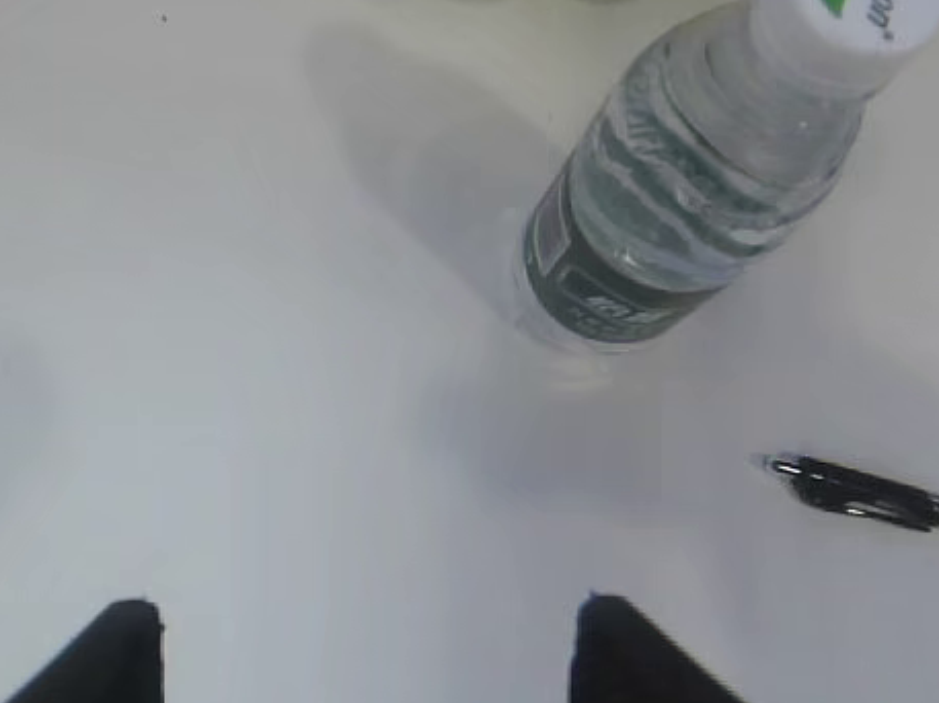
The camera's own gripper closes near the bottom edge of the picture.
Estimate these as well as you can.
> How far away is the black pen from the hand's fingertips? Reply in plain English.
Straight-line range from the fingertips to the black pen: 0.273 metres.
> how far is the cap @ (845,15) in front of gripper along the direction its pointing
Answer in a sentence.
Measured along the approach axis, the fingertips are short of the cap @ (845,15) by 0.096 metres.
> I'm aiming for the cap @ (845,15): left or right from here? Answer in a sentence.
With respect to the fingers, the cap @ (845,15) is located on the right.
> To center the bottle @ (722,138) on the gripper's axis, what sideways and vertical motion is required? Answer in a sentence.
To center the bottle @ (722,138) on the tool axis, the gripper moves 0.078 metres to the right and 0.048 metres up.
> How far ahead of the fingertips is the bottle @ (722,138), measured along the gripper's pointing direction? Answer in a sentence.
Projected onto the approach axis, the distance from the fingertips to the bottle @ (722,138) comes to 0.127 metres.
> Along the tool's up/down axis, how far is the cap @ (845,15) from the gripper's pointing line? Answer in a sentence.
In the gripper frame, the vertical correction needed to align with the cap @ (845,15) is 0.072 metres up.
